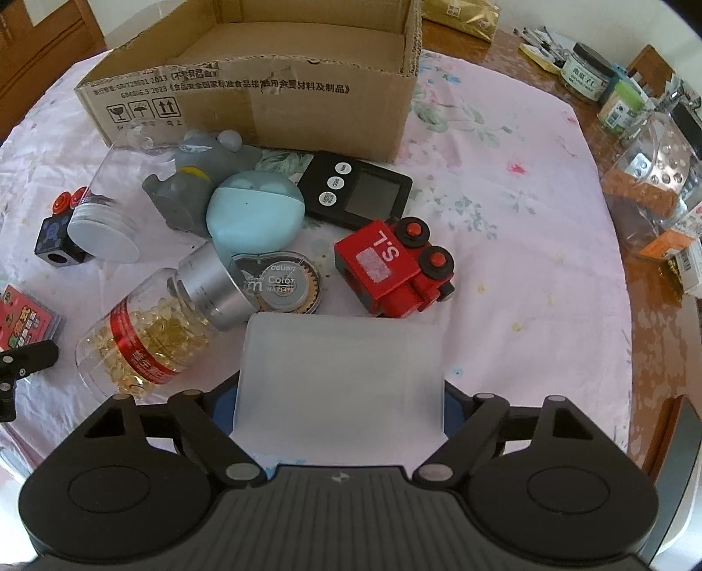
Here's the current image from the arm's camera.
To list the capsule bottle at (x=158, y=333) ahead of the black timer at (x=355, y=188) when naming things across the image from one edge to the other, which edge, left or right, do you begin at? Answer: Left
Starting above the red toy train at (x=392, y=268), does the gripper need to move left in the image to reach the capsule bottle at (x=158, y=333)? Answer: Yes
